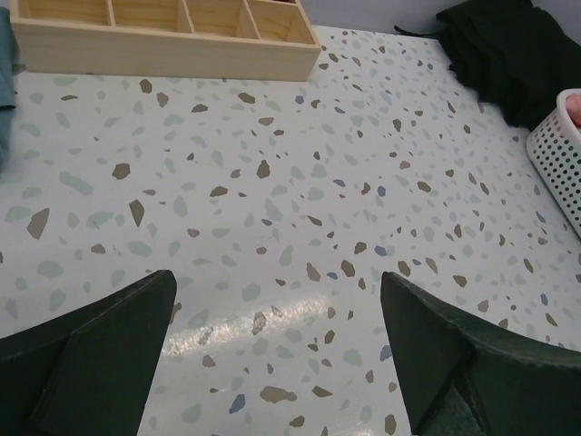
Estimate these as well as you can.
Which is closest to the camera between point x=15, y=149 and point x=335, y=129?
Point x=15, y=149 is closer to the camera.
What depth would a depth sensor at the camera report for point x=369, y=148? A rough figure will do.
I'd estimate 46 cm.
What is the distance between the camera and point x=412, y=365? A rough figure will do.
It's 11 cm away.
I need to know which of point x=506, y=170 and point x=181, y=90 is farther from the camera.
Point x=506, y=170 is more distant.
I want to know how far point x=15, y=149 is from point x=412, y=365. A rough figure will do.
Close to 36 cm.
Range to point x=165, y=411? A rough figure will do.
Looks like 26 cm.
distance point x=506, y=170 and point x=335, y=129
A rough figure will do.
Close to 29 cm.
